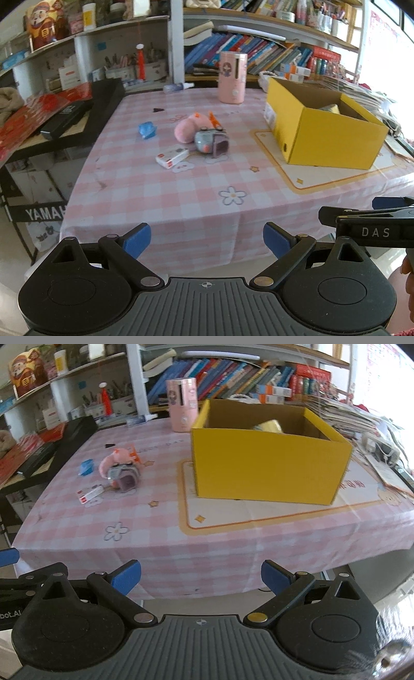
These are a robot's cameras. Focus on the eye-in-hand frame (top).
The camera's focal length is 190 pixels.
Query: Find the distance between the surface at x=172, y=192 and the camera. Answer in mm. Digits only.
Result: 288
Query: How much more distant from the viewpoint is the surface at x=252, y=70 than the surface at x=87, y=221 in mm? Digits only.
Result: 519
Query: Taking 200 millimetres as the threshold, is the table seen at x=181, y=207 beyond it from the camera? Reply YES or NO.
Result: YES
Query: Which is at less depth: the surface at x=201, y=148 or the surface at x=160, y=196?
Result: surface at x=160, y=196
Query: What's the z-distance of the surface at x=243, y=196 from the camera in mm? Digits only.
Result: 285
